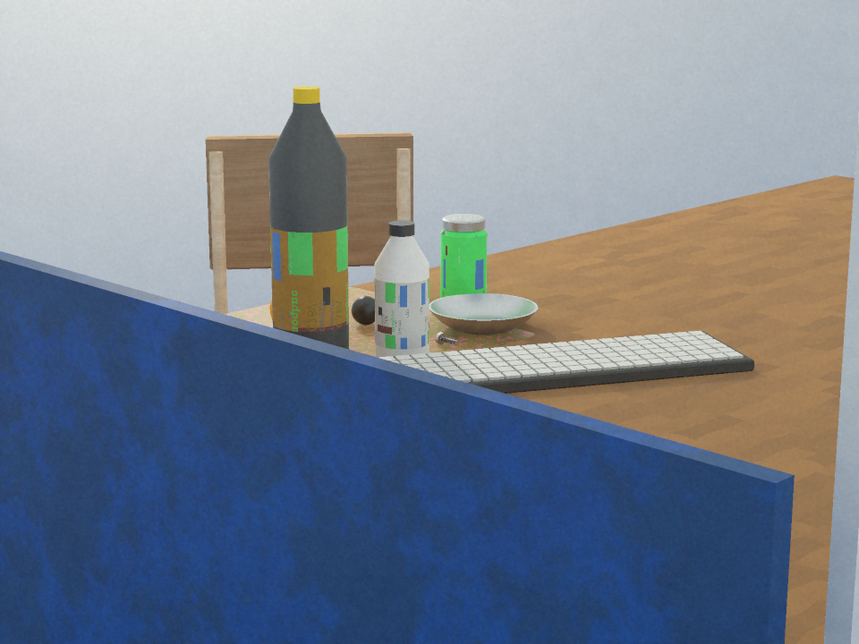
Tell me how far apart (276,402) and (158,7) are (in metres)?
3.513

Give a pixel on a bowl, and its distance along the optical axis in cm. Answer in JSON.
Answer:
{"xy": [483, 312], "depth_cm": 211.7}

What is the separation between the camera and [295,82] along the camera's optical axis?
4760 millimetres

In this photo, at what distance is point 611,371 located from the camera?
72.65 inches

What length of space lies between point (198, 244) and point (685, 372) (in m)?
3.140

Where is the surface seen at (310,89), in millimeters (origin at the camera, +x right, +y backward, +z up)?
(-133, -1865, 258)

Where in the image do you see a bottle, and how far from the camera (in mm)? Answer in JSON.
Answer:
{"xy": [310, 225], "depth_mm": 1875}

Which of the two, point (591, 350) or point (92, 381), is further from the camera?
point (591, 350)

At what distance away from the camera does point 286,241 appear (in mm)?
1885

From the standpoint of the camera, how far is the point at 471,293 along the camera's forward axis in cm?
213.1

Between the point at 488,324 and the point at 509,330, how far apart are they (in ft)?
0.157

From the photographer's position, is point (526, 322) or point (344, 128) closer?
point (526, 322)

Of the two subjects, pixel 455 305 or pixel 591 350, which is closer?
pixel 591 350

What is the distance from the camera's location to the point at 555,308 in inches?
85.56

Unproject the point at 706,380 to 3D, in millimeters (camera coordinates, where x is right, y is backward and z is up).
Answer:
(307, -1862, -65)

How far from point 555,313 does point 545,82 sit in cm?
278.0

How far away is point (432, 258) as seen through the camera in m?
4.934

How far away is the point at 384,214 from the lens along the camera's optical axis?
11.354ft

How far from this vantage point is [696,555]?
3.495ft
